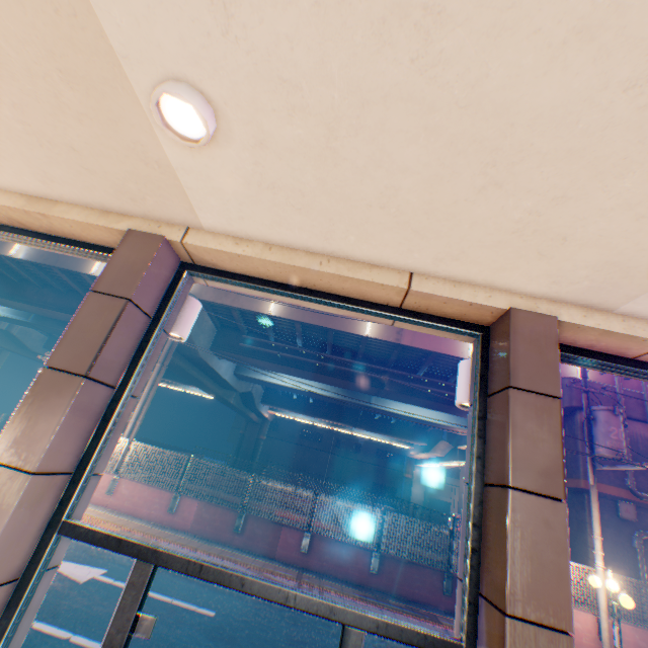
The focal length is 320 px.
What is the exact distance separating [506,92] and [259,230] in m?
1.64

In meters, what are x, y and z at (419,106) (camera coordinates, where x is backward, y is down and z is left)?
(-1.35, -0.91, -0.40)

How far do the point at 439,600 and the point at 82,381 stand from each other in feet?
41.2

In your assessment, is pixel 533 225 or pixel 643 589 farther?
pixel 643 589

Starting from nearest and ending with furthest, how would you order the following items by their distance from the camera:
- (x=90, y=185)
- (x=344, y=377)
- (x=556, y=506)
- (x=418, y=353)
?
1. (x=556, y=506)
2. (x=90, y=185)
3. (x=418, y=353)
4. (x=344, y=377)

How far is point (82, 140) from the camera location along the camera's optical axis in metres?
1.99

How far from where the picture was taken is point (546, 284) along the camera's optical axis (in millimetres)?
2143

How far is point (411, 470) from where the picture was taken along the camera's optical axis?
4100 centimetres

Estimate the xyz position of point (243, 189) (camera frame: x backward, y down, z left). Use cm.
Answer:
(-204, -84, 51)

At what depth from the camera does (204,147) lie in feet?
5.95

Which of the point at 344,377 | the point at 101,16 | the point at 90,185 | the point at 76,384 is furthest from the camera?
the point at 344,377

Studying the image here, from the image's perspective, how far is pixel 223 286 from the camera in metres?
3.02

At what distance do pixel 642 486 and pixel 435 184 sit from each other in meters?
17.6

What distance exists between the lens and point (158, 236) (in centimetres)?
248

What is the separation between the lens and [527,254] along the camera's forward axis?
1.95 m

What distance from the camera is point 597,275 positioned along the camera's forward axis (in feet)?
6.45

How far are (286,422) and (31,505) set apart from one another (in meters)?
54.6

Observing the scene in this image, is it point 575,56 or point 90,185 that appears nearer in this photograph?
point 575,56

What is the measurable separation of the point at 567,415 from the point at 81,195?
59.2 feet

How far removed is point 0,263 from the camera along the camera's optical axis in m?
20.0

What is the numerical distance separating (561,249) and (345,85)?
4.84 feet

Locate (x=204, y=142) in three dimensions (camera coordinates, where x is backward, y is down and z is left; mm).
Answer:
(-1678, -941, 621)

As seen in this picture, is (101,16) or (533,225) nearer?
(101,16)
